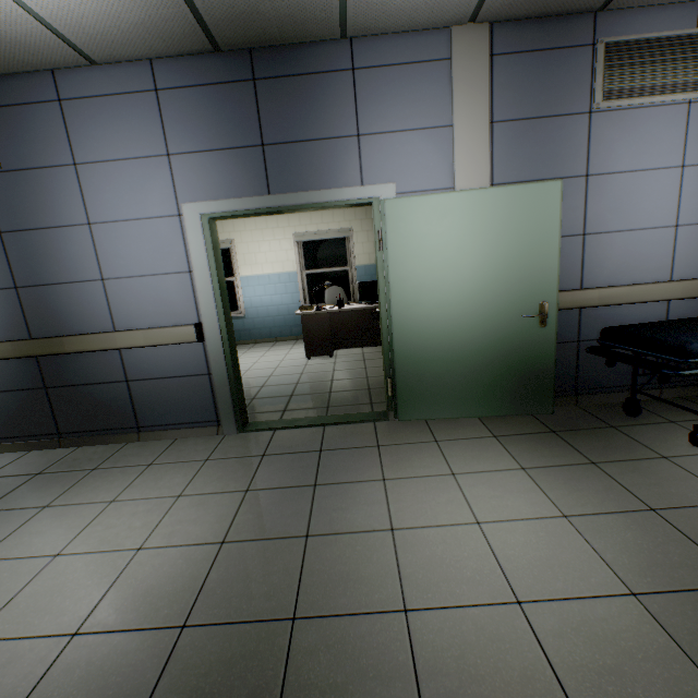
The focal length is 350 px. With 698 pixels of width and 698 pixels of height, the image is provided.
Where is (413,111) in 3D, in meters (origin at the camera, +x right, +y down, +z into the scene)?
(0.54, -1.98, 2.91)

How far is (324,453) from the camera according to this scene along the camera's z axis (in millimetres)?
2980

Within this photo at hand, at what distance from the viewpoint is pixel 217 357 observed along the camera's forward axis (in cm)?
334

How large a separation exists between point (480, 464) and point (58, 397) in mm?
3976

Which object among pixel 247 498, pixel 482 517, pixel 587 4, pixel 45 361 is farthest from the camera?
pixel 45 361

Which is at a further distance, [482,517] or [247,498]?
[247,498]

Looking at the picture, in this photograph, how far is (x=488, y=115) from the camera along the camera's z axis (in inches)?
114

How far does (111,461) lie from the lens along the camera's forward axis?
10.4 ft

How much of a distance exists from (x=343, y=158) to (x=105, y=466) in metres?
3.41

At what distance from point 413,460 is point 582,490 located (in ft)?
3.64

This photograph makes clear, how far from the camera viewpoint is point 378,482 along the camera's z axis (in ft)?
8.20

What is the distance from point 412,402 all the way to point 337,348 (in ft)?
10.2

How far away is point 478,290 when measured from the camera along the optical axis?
3.06 metres

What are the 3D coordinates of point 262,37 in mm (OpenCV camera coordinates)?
(-664, -2386, 2674)

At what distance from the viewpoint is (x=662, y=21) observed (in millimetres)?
2768

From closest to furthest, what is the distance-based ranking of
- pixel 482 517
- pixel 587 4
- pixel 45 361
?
pixel 482 517 < pixel 587 4 < pixel 45 361

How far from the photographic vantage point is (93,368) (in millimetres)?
3395

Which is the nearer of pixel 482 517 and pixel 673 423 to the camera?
pixel 482 517

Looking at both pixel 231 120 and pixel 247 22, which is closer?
pixel 247 22

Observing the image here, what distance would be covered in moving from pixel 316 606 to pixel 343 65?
3.70 metres

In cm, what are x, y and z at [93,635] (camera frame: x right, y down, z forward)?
(-115, 129, 157)

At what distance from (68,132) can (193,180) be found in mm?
1090

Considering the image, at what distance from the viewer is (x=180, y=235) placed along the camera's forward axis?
3.12 m
